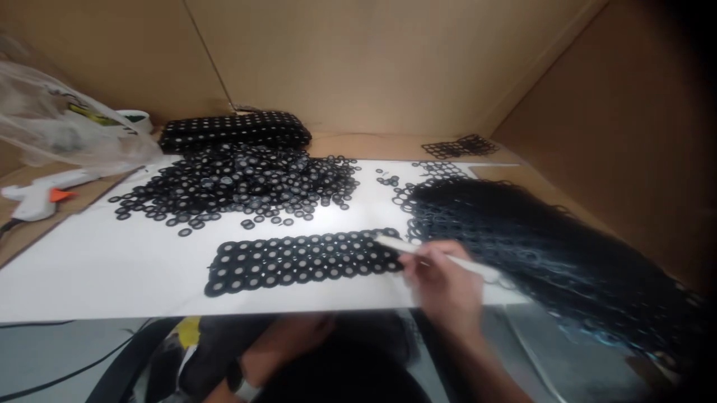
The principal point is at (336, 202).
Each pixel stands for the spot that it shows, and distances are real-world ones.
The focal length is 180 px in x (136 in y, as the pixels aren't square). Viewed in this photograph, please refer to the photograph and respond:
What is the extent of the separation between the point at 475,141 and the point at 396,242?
1.925 ft

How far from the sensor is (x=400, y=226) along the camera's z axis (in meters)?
0.337

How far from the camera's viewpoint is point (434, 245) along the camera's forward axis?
21.3cm

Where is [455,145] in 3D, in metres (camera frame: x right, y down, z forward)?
(0.376, -0.239, 0.563)

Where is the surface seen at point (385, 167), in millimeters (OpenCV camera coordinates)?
(128, -121, 467)

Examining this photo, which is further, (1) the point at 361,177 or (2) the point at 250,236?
(1) the point at 361,177

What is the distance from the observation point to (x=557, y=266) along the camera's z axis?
267mm

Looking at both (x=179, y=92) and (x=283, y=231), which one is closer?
(x=283, y=231)

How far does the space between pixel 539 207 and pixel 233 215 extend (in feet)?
2.008

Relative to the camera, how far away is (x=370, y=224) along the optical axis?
334 mm

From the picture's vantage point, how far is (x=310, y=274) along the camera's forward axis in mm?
261

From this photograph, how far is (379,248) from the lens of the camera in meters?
0.299

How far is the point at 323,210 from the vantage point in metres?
0.349

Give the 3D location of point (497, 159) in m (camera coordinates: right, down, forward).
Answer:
(0.479, -0.165, 0.528)

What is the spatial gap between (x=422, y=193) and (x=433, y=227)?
115 mm

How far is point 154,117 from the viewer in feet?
1.531

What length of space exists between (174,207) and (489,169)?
748mm

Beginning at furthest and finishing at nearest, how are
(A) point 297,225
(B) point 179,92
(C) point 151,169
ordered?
(B) point 179,92 > (C) point 151,169 > (A) point 297,225

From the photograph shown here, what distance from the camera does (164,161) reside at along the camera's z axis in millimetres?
413

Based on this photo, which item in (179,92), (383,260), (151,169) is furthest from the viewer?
(179,92)

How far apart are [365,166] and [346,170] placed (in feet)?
0.204

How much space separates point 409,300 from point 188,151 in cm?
56.8
